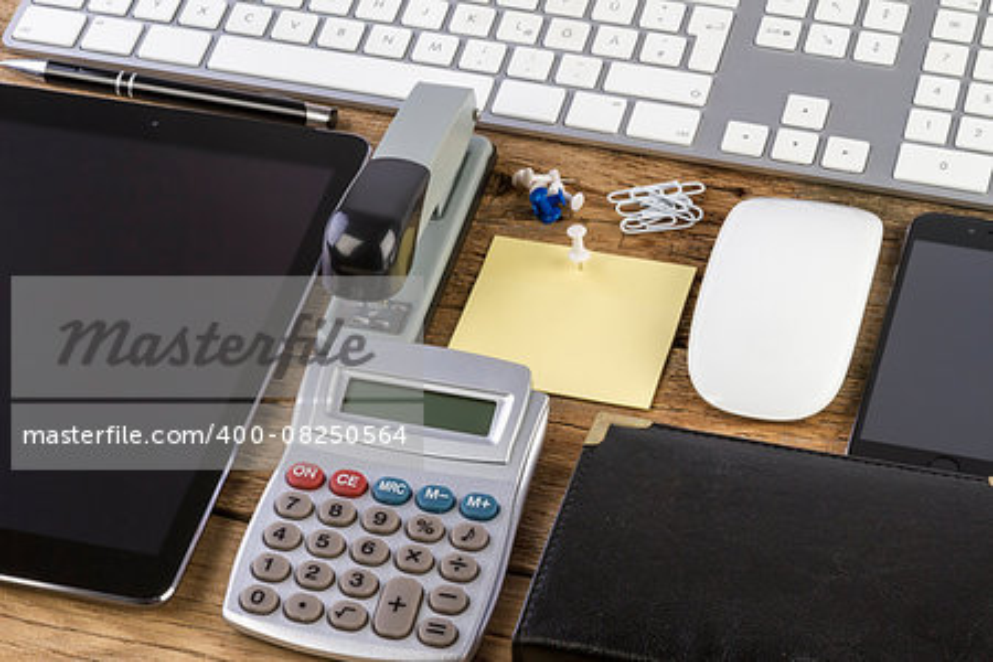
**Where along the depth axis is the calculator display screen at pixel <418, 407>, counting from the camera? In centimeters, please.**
Maybe 76.1 cm.

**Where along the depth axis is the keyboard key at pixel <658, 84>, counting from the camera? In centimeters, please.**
Maybe 88.1 cm.

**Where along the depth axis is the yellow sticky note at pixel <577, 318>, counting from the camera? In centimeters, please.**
Maybe 81.0 cm.

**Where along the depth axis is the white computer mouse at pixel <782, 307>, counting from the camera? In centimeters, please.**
Maybe 78.1 cm.

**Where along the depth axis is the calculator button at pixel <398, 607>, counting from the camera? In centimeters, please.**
Maybe 70.9 cm.

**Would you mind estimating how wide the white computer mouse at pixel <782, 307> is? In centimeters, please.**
5.7 cm

